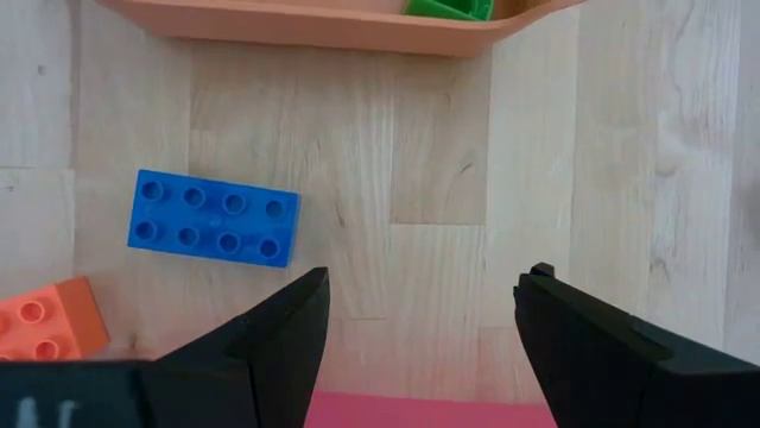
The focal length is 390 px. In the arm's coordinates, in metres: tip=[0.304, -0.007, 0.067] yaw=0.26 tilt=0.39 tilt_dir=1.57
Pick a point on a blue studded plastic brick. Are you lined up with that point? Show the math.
Blue studded plastic brick: pixel (202, 218)
Going straight down, the gripper lands at: (386, 257)
Error right in the image: about -0.076 m
Error up in the image: about 0.017 m
Image right, in the arm's axes = (cos(yaw), sin(yaw)) = (cos(0.26), sin(0.26)) = (0.966, 0.257)
Image up, in the arm's axes = (-sin(yaw), cos(yaw)) = (-0.257, 0.966)
Move = error right * image right + error up * image up = -0.076 * (0.966, 0.257) + 0.017 * (-0.257, 0.966) = (-0.078, -0.003) m
New position = tip + move = (0.304, -0.007) + (-0.078, -0.003) = (0.226, -0.010) m
Length of the move = sqrt((-0.078)^2 + (-0.003)^2) = 0.078 m
Lined up (within 0.02 m)? 0.078 >= 0.02, so no
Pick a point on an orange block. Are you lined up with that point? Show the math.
Orange block: pixel (51, 321)
Going straight down, the gripper lands at: (386, 257)
Error right in the image: about -0.132 m
Error up in the image: about -0.023 m
Image right, in the arm's axes = (cos(yaw), sin(yaw)) = (cos(0.26), sin(0.26)) = (0.966, 0.257)
Image up, in the arm's axes = (-sin(yaw), cos(yaw)) = (-0.257, 0.966)
Move = error right * image right + error up * image up = -0.132 * (0.966, 0.257) + (-0.023) * (-0.257, 0.966) = (-0.122, -0.056) m
New position = tip + move = (0.304, -0.007) + (-0.122, -0.056) = (0.182, -0.063) m
Length of the move = sqrt((-0.122)^2 + (-0.056)^2) = 0.134 m
Lined up (within 0.02 m)? 0.134 >= 0.02, so no
